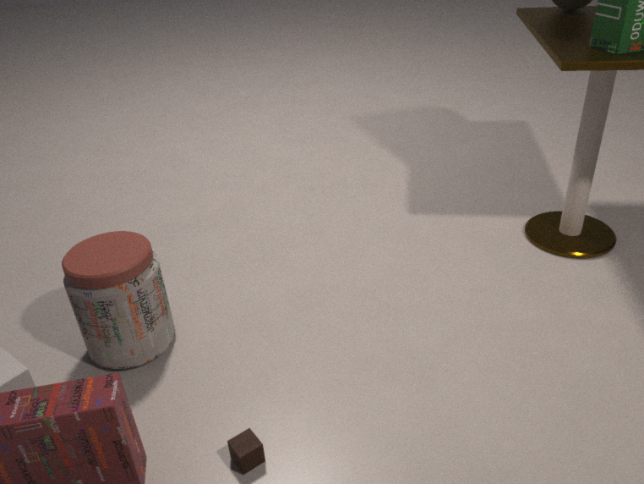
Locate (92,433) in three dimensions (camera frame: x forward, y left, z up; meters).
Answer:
(0.395, 0.161, -0.134)

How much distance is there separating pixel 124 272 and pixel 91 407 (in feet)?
0.481

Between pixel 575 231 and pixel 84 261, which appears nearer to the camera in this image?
pixel 84 261

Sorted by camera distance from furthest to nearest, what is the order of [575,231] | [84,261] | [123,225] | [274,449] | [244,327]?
1. [123,225]
2. [575,231]
3. [244,327]
4. [84,261]
5. [274,449]

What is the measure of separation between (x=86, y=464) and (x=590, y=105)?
60.0 cm

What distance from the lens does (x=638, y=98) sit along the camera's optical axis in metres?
1.149

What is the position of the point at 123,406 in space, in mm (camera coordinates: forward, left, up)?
(414, 145, -121)

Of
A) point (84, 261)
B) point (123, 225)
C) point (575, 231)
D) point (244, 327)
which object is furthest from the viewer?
point (123, 225)

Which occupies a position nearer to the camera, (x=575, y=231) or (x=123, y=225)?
(x=575, y=231)

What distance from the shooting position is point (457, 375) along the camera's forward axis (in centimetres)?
52.7

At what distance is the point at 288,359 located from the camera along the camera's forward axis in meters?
0.556

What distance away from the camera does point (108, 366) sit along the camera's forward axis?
21.59 inches

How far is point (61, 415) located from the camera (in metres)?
0.382

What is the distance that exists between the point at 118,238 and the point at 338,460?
29.3 centimetres

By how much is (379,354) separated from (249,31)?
1.617 m

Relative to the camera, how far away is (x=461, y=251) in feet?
2.309

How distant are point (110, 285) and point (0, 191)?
21.79 inches

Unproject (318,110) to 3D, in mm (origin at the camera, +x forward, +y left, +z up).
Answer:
(1188, 8, 275)

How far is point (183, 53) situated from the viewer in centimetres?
169.1

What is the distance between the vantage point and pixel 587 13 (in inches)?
25.87

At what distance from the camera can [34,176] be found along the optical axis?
970 millimetres

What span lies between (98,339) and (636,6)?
0.561 meters
